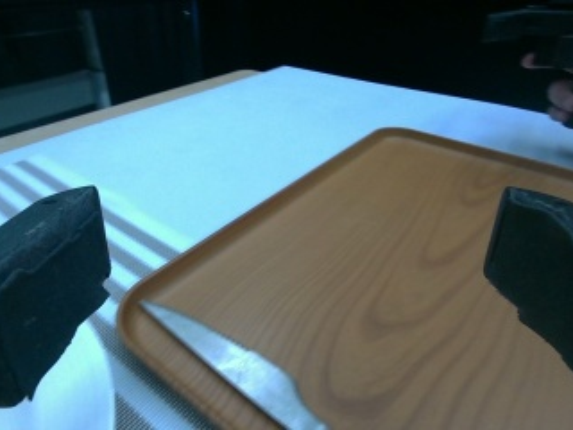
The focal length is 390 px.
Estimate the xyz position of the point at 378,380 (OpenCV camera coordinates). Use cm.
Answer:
(4.5, 8.1, 19.1)

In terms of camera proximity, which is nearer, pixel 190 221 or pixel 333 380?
pixel 333 380

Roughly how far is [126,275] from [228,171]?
162 mm

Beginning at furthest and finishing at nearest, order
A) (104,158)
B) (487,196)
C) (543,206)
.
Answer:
(104,158)
(487,196)
(543,206)

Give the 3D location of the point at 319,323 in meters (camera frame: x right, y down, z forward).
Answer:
(0.018, 0.061, 0.219)

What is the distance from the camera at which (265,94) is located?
1.977ft

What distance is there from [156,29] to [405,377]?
1.735 metres

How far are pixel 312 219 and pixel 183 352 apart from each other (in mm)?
147

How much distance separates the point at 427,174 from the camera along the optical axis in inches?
14.93

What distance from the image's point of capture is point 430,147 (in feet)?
1.425

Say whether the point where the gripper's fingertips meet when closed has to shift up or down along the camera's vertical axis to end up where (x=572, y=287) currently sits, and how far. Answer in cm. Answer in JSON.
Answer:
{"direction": "down", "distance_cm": 1.7}

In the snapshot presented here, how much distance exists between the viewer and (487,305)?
0.237 m

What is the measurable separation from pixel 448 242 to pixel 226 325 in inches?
6.82

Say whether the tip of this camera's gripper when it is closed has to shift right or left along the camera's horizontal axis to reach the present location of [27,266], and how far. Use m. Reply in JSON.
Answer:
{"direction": "left", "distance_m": 0.041}

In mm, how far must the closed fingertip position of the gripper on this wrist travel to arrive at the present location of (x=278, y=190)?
210

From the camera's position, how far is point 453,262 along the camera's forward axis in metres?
0.270

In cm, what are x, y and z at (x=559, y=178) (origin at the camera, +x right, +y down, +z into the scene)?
(25.8, -3.5, 37.7)

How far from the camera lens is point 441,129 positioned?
48.8 centimetres

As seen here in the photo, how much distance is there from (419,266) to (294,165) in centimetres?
17.4

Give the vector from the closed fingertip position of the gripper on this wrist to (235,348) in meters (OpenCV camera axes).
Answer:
(-0.026, 0.074, 0.093)

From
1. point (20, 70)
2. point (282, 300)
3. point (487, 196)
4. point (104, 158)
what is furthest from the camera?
point (20, 70)

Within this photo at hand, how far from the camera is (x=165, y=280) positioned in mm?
234

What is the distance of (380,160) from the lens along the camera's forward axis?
15.89 inches

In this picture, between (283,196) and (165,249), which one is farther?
(283,196)

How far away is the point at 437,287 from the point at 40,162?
384 mm

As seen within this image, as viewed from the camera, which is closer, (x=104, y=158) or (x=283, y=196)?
(x=283, y=196)

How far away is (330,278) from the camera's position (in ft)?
0.822
